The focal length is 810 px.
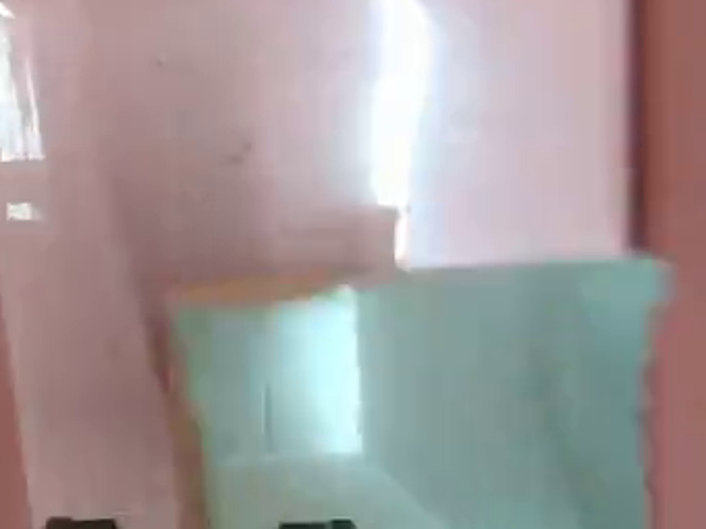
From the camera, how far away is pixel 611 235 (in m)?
0.285

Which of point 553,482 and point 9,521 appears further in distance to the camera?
point 553,482

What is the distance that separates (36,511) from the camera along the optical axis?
27.4 centimetres

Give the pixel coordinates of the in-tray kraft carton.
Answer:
[495,428]

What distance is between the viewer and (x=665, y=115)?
26.8cm

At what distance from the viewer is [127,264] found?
0.268m

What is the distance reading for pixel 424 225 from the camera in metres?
0.277

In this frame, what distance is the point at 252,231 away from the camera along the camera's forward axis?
0.271 m

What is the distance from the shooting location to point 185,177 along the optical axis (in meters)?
0.267

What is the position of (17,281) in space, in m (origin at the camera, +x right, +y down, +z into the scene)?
(-0.115, 0.005, 0.264)

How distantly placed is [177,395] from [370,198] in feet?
0.310

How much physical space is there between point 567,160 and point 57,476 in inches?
8.18

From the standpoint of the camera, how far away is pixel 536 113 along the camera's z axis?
27.7 cm

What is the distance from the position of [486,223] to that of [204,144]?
0.323 ft

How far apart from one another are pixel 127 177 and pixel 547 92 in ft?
0.464

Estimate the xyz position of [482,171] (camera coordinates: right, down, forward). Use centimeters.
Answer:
(4.2, -3.1, 27.7)
